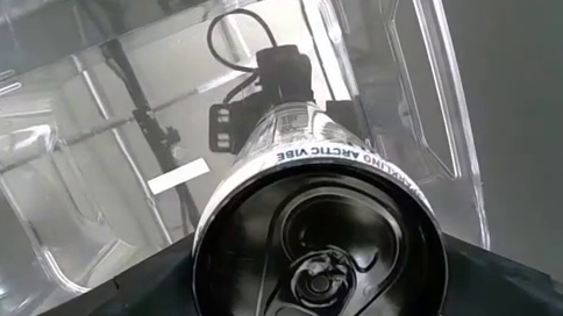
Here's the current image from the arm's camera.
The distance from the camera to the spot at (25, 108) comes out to 9.1 inches.
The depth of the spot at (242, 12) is 8.6 inches.
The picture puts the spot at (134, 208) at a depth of 9.5 inches.
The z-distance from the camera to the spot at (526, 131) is 9.0 inches.
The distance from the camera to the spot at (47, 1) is 8.6 inches.
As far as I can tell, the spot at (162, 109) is 9.0 inches from the camera.
